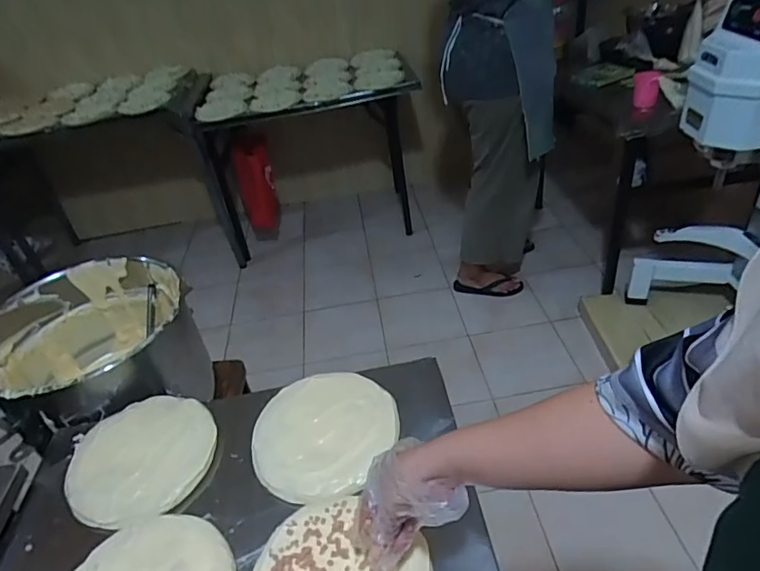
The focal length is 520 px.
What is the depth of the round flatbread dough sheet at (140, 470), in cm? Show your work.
Opposite edges: (69, 462), (211, 462)
True size ≈ 19.6 cm
Size in the image = 211 - 69 = 142 px
Depth = focal length * true size / size in the image = 520 * 19.6 / 142 = 71.8 cm
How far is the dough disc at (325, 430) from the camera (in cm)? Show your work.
Opposite edges: (251, 437), (399, 437)
True size ≈ 20.3 cm
Size in the image = 399 - 251 = 148 px
Depth = focal length * true size / size in the image = 520 * 20.3 / 148 = 71.3 cm
